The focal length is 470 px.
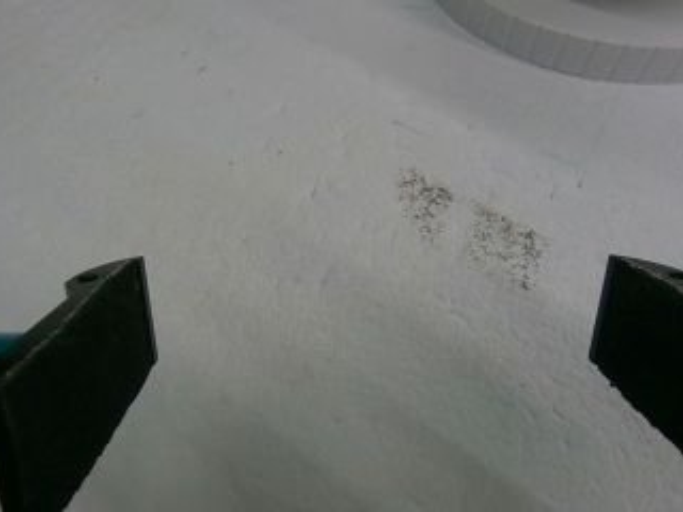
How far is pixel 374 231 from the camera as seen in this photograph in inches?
5.80

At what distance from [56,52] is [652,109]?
24.1cm

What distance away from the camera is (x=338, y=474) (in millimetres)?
113

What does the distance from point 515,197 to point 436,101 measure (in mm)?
50

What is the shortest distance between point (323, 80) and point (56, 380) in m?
0.153

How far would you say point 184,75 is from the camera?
18.6 centimetres

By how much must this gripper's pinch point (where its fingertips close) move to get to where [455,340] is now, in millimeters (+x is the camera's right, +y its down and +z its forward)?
(27, 17, 17)

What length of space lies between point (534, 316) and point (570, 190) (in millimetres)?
48

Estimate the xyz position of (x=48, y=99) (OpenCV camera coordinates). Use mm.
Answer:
(-118, -63, 181)

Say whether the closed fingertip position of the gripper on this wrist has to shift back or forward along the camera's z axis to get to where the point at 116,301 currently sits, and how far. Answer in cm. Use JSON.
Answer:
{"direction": "back", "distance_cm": 3.6}

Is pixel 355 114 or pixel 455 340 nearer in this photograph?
pixel 455 340

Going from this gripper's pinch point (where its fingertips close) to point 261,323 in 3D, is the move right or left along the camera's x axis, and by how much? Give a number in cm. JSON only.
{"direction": "left", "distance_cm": 2.7}

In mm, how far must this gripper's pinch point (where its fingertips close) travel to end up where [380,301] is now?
25

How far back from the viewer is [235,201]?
6.06 inches

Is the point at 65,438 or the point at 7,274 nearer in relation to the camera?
the point at 65,438

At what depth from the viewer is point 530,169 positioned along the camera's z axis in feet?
0.521

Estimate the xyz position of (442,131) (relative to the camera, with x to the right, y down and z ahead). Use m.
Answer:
(0.036, -0.045, 0.168)

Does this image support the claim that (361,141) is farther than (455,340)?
Yes

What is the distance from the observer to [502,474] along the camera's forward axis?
0.112m

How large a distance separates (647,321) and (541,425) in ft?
0.168

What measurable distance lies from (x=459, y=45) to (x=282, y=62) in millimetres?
73

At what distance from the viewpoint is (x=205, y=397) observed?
122 mm

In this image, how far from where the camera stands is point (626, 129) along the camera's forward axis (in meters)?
0.167

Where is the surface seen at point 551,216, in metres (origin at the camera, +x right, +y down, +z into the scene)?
(0.066, -0.013, 0.149)

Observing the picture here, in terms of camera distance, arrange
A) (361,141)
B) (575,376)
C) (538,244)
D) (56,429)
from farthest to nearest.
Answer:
(361,141), (538,244), (575,376), (56,429)

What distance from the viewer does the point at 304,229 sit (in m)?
0.148

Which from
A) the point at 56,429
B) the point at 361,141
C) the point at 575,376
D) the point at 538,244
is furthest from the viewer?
the point at 361,141
